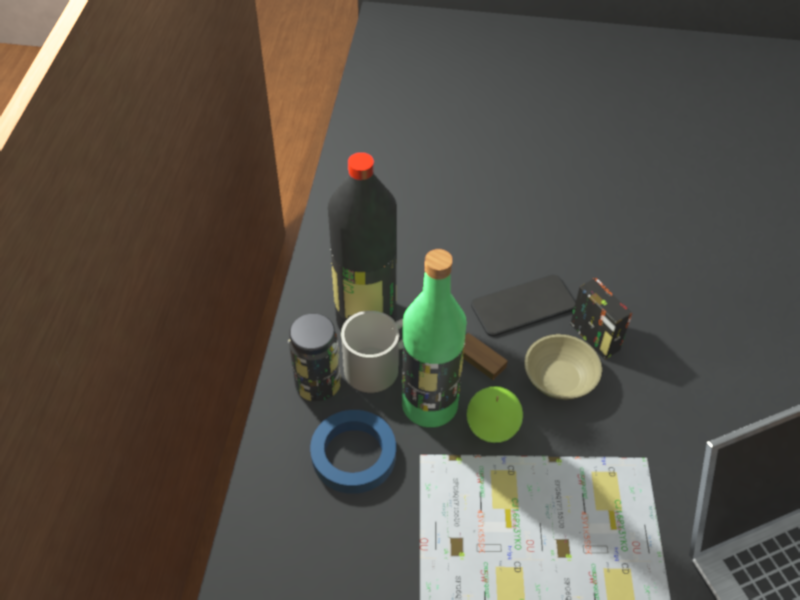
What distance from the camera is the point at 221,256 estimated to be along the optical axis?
1890 millimetres

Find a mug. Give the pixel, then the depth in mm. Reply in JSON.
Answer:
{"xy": [371, 340], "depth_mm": 1335}

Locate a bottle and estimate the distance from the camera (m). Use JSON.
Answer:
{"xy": [433, 347], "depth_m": 1.129}

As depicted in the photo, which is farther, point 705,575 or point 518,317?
point 518,317

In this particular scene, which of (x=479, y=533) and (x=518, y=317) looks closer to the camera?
(x=479, y=533)

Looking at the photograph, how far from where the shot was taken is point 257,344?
226.4 cm

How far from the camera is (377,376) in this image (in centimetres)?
127.8

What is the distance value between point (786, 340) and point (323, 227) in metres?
0.709

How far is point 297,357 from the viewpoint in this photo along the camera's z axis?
1.220 meters

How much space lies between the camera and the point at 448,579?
1.144 m

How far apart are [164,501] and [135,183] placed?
0.617 metres

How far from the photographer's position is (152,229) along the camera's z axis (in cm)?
147.9

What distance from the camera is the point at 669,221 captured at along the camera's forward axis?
1.509 metres

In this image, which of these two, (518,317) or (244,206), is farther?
(244,206)

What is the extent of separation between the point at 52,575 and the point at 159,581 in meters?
0.497

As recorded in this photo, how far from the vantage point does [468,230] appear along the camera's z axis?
1.494 m

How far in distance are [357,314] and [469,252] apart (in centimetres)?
26.3

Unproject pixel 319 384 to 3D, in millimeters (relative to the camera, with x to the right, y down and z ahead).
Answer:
(-107, 112, 1260)

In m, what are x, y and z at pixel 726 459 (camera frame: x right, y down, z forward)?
(0.361, 0.176, 1.051)
